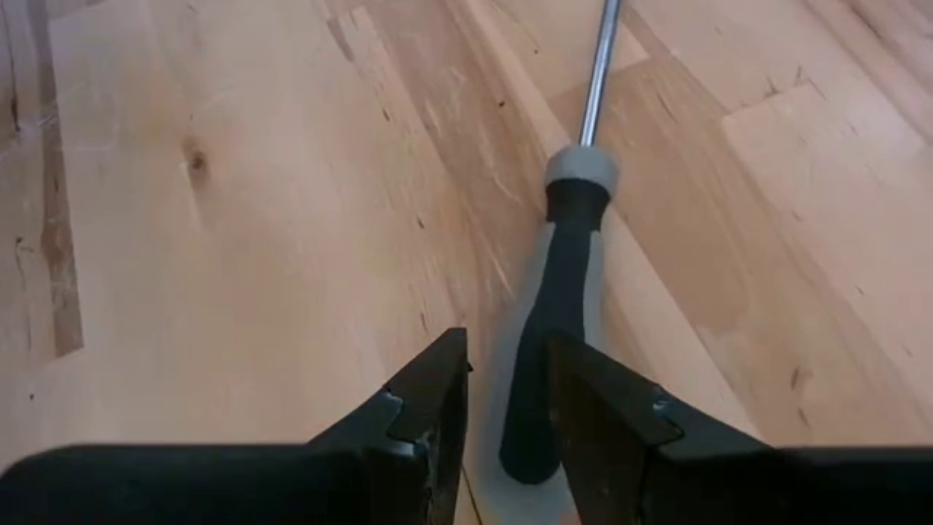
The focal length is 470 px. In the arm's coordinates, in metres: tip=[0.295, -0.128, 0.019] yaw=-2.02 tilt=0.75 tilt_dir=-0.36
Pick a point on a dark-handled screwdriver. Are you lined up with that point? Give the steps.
Dark-handled screwdriver: at (557, 292)
Where the gripper would land, going straight down: (514, 366)
Offset right in the picture ≈ 0.014 m
Offset up in the picture ≈ 0.020 m
Picture right, in the arm's axes = (cos(yaw), sin(yaw)) = (cos(-2.02), sin(-2.02)) = (-0.434, -0.901)
Picture up, in the arm's axes = (-sin(yaw), cos(yaw)) = (0.901, -0.434)
Move = offset right × picture right + offset up × picture up = 0.014 × (-0.434, -0.901) + 0.020 × (0.901, -0.434) = (0.012, -0.021) m
Target = tip + move = (0.295, -0.128) + (0.012, -0.021) = (0.307, -0.149) m
Length of the move = √(0.012² + (-0.021)²) = 0.024 m
Lined up (within 0.02 m)? 0.024 ≥ 0.02, so no
